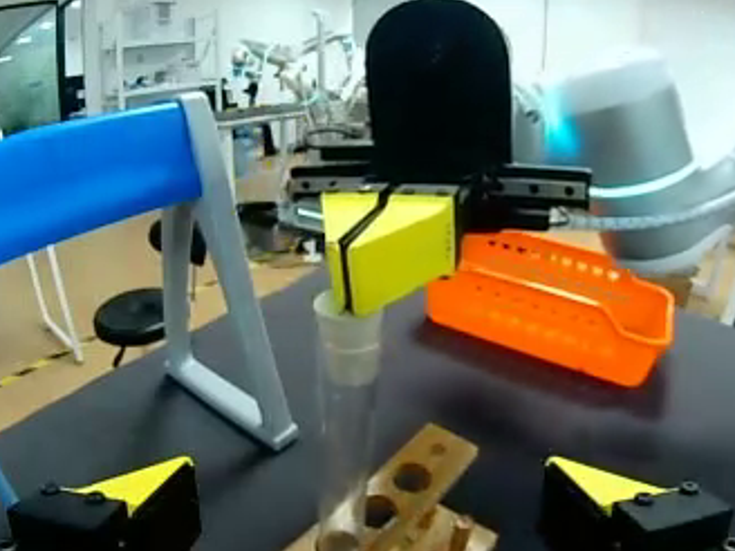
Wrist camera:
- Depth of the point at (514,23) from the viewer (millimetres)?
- 4717 millimeters.
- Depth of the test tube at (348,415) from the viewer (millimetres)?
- 147 millimeters.
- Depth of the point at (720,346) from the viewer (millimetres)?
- 502 millimeters.
